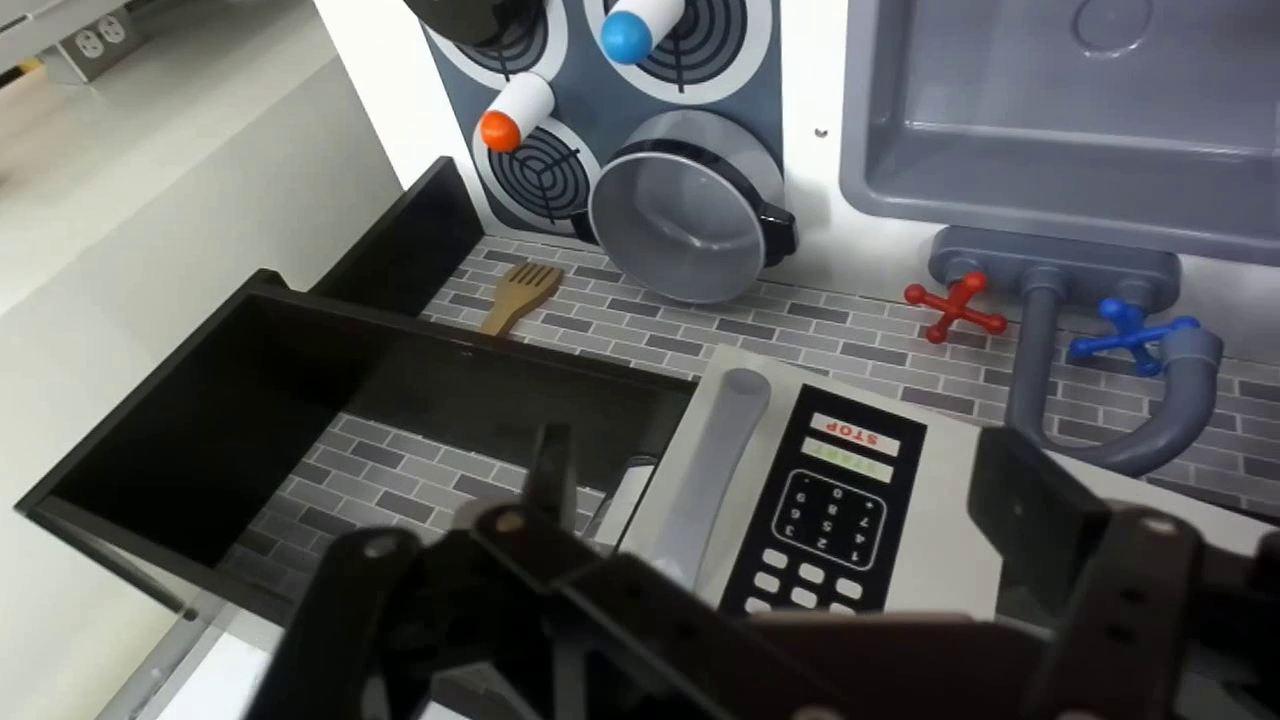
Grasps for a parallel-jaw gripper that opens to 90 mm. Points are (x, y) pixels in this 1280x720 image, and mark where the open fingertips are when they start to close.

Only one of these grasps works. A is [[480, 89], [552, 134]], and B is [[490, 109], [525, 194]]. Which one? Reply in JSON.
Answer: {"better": "A", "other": "finger_hits_object"}

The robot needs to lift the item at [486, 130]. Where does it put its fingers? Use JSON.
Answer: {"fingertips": [[488, 82], [544, 140]]}

